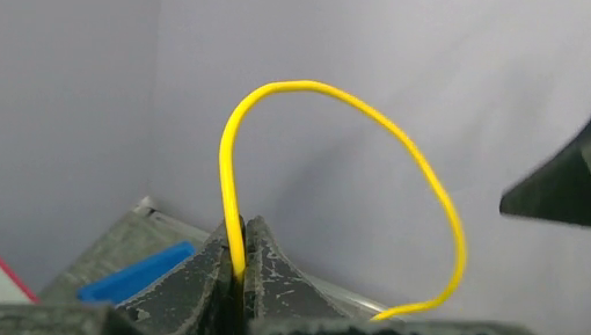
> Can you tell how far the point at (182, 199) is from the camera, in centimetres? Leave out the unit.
86.1
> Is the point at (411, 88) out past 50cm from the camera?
yes
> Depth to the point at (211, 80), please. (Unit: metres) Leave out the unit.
0.726
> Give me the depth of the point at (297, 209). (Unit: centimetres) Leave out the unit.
78.9
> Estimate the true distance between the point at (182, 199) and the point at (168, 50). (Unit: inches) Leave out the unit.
10.5
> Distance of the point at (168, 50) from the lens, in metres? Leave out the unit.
0.726
